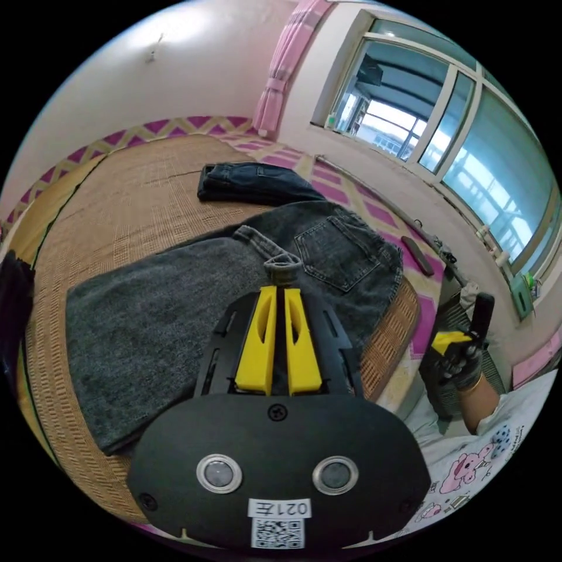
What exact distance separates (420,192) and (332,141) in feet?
2.340

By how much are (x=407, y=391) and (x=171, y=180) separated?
77.0cm

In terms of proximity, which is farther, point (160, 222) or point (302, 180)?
point (302, 180)

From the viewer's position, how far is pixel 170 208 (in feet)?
0.968

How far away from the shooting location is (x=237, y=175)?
1.160 ft

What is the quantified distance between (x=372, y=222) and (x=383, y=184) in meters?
0.583

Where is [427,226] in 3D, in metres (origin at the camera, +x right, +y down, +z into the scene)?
(0.848, -0.353, 0.720)

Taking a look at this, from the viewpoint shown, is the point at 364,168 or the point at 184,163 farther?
the point at 364,168

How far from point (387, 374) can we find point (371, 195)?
38.77 inches

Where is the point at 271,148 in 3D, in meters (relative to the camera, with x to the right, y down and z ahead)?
(-0.093, -0.997, 0.953)

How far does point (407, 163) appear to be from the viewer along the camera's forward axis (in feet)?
2.223

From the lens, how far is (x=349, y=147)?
2.805 feet

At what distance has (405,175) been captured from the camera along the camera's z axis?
2.297 ft

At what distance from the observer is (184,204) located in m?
0.314

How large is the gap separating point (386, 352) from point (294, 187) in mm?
443

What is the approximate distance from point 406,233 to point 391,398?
71.4 centimetres

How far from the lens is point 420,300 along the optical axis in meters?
0.346

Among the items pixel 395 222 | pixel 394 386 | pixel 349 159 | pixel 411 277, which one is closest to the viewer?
pixel 394 386

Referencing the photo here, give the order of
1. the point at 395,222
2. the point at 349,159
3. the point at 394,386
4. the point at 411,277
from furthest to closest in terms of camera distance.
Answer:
the point at 349,159
the point at 395,222
the point at 411,277
the point at 394,386

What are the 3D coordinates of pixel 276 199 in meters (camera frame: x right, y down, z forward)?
(-0.019, -0.222, 0.388)

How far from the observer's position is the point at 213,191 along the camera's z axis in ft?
1.100

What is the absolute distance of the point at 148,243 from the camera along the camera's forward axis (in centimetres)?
23.0

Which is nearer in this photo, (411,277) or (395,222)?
(411,277)
